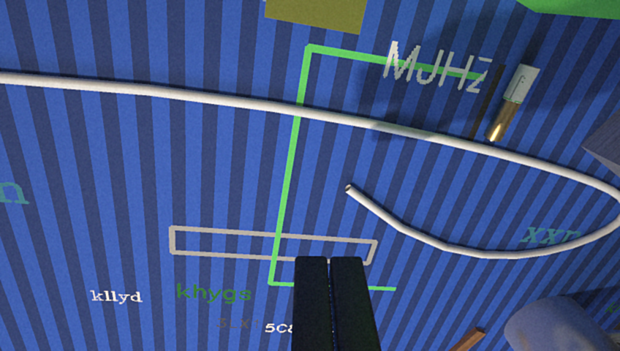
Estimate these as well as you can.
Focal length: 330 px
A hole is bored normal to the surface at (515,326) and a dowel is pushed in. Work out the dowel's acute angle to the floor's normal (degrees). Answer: 90°
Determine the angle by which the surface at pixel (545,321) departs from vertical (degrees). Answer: 0°
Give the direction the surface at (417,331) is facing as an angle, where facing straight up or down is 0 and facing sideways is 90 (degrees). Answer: 0°
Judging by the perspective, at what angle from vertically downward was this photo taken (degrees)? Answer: 30°
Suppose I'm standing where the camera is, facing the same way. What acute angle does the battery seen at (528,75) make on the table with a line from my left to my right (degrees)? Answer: 77°
